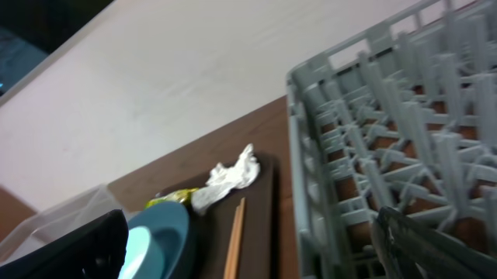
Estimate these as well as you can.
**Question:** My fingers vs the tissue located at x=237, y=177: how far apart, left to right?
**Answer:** left: 0.016 meters

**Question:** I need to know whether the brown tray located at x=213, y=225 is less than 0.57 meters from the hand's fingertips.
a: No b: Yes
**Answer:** b

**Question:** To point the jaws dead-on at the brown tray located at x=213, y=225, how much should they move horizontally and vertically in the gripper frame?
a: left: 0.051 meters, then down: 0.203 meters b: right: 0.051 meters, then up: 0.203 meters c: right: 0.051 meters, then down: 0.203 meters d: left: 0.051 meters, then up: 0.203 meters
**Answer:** a

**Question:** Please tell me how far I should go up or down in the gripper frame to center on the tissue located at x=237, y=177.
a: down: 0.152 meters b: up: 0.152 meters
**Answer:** a

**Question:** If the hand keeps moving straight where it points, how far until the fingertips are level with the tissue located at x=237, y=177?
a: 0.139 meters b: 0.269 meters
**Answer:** b

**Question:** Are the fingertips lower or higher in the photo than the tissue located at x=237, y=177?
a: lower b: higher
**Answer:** a

